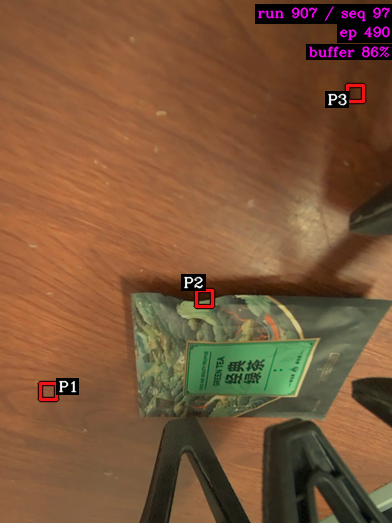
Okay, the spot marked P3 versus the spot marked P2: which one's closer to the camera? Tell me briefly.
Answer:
I'd say the spot marked P3.
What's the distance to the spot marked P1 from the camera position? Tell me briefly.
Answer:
That's 134 millimetres.
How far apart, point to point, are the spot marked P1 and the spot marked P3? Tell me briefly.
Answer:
~153 millimetres
